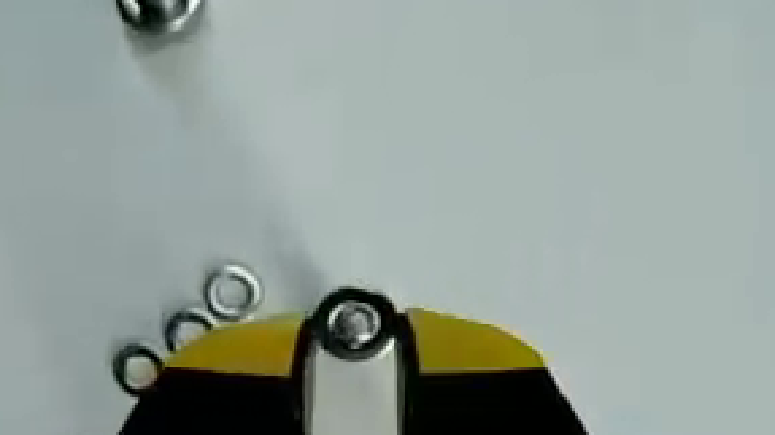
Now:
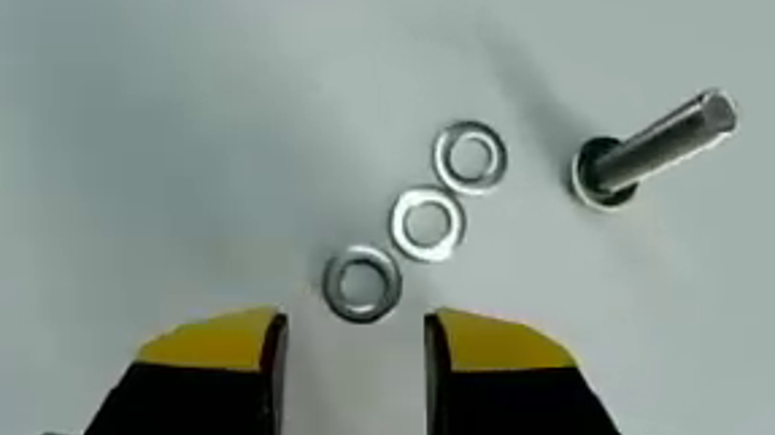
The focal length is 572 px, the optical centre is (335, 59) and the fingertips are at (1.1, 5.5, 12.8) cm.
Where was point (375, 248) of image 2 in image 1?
[155, 345]
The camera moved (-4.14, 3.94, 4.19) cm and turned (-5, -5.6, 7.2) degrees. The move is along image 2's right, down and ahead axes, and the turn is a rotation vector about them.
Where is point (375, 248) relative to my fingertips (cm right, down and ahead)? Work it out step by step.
Match in image 1: (155, 345)
Lens distortion: too large to triangulate
Depth ~ 13.6 cm
Right of the camera ~ 1.0 cm
Down from the camera ~ 4.7 cm
From the fingertips = (right, down, depth) - fingertips = (1.0, 4.7, 13.6) - (1.1, 5.5, 12.8) = (-0.1, -0.8, 0.8) cm
Between the fingers? maybe
